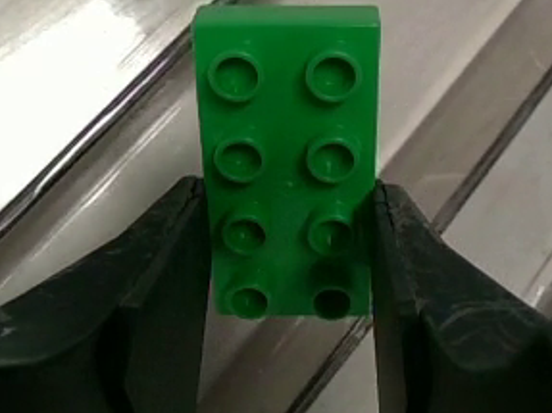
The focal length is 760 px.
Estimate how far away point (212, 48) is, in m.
0.13
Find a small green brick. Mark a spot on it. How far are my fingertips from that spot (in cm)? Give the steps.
Where the fingertips would meet: pixel (293, 200), depth: about 14.9 cm
Small green brick: pixel (285, 70), depth: about 12.9 cm
Ahead = object depth - fingertip depth = 12.9 - 14.9 = -2.0 cm
Right of the fingertips: about -0.1 cm
Down from the fingertips: about -2.4 cm
Distance = sqrt(ahead^2 + right^2 + down^2) = sqrt((-2.0)^2 + (-0.1)^2 + (-2.4)^2) = 3.1 cm
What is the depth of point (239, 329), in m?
0.23
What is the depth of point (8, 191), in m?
0.22
